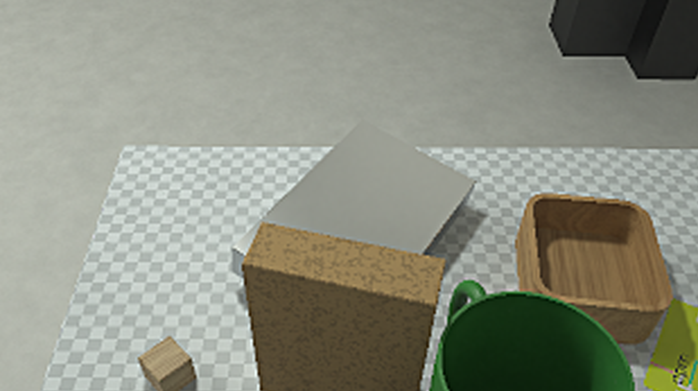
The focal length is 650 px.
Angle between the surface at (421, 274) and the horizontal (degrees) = 0
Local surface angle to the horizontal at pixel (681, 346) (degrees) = 0
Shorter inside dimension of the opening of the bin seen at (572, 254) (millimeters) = 83
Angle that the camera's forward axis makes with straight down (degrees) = 46
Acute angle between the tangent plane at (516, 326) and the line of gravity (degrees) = 1
